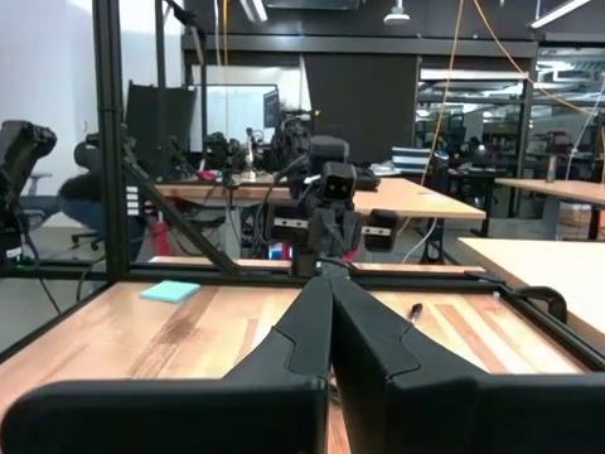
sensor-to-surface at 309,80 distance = 417 cm
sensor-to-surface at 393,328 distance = 8 cm
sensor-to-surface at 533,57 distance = 408 cm
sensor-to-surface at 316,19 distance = 407 cm
